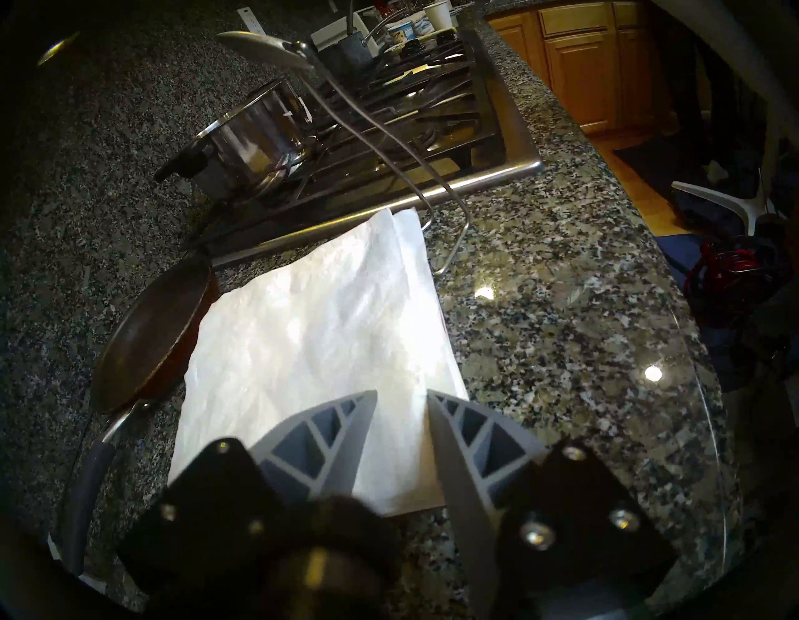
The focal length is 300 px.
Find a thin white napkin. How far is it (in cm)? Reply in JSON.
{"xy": [348, 319], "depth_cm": 16.3}
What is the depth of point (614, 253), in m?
0.178
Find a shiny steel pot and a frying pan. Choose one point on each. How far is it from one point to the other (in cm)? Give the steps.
Shiny steel pot: pixel (262, 141), depth ≈ 35.1 cm
Frying pan: pixel (148, 349), depth ≈ 32.6 cm
Difference in the image plane ≈ 28.9 cm
Depth difference = 35.1 - 32.6 = 2.5 cm
Total distance = sqrt(difference in the image plane^2 + depth difference^2) = sqrt(28.9^2 + 2.5^2) = 29.0 cm
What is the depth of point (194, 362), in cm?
19.4
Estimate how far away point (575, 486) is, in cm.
6.2
